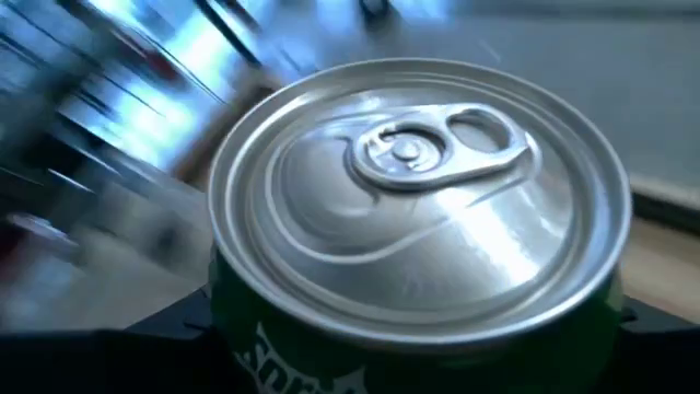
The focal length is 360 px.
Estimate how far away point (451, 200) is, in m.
0.066
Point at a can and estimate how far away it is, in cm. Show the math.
Location: (419, 187)
Opposite edges: (214, 227), (628, 224)
Apparent span = √((628 − 214)² + (227 − 224)²) = 414 px
True span ≈ 7.5 cm
Depth = focal length × true span / apparent span = 360 × 7.5 / 414 = 6.5 cm
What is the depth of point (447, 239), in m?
0.062
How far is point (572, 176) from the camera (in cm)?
7.0
